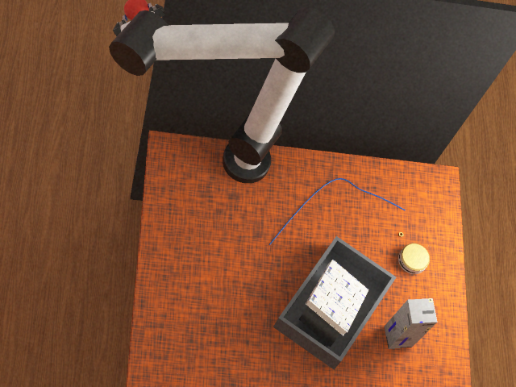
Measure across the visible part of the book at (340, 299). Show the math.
True size ≈ 13.5 cm
Edge pixels: (318, 281), (356, 313)
Apparent size = √((356 − 318)² + (313 − 281)²) = 50 px
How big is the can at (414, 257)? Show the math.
True size ≈ 8.9 cm
Edge pixels: (403, 269), (424, 248)
Apparent size = √((424 − 403)² + (269 − 248)²) = 30 px
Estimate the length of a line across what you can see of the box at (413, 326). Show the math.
True size ≈ 9.6 cm
Edge pixels: (397, 310), (423, 336)
Apparent size = √((423 − 397)² + (336 − 310)²) = 37 px
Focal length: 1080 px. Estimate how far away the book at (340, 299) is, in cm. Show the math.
Distance = focal length × true size ÷ apparent size = 1080 × 13.5 ÷ 50 = 291.6 cm
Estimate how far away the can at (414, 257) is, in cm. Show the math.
Distance = focal length × true size ÷ apparent size = 1080 × 8.9 ÷ 30 = 320.4 cm
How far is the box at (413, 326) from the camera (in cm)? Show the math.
Distance = focal length × true size ÷ apparent size = 1080 × 9.6 ÷ 37 = 280.2 cm
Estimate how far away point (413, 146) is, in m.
3.420
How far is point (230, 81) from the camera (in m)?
3.113
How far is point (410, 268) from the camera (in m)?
3.030
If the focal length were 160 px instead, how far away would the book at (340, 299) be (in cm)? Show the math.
Distance = focal length × true size ÷ apparent size = 160 × 13.5 ÷ 50 = 43.2 cm
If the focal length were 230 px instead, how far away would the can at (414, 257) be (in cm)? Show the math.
Distance = focal length × true size ÷ apparent size = 230 × 8.9 ÷ 30 = 68.2 cm
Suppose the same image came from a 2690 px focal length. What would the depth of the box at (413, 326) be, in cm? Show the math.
Distance = focal length × true size ÷ apparent size = 2690 × 9.6 ÷ 37 = 697.9 cm
